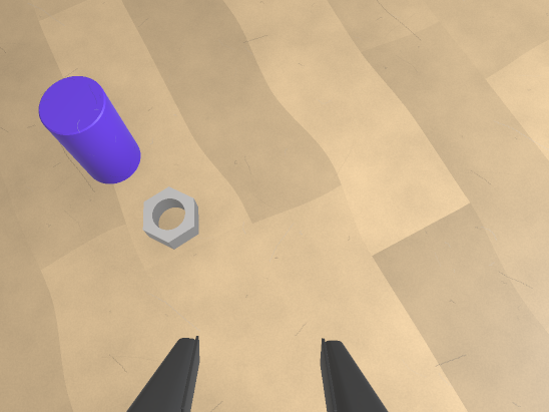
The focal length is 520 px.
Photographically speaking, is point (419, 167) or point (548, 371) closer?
point (548, 371)

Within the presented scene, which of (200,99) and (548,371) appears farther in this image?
(200,99)

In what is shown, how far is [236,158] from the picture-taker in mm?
282

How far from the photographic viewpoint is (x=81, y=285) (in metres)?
0.262

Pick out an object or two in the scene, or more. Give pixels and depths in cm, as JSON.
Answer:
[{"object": "cylinder", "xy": [90, 128], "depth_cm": 22.7}, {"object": "nut", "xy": [163, 204], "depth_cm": 26.6}]

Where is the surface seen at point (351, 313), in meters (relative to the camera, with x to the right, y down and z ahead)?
(0.037, 0.052, 0.253)

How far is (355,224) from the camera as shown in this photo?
26.8 centimetres

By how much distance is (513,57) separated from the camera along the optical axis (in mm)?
298

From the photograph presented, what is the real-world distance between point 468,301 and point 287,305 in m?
0.088

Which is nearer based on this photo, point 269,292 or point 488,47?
point 269,292

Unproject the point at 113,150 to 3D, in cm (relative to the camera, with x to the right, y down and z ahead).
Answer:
(-7.9, -2.7, 25.1)

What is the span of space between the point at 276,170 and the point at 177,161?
0.054 meters

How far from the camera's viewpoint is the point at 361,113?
28.9 centimetres

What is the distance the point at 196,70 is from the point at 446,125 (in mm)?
146

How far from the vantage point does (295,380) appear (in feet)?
0.798

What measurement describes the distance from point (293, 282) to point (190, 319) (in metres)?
0.053

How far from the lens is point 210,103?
294mm

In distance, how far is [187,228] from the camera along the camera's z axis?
0.838 feet
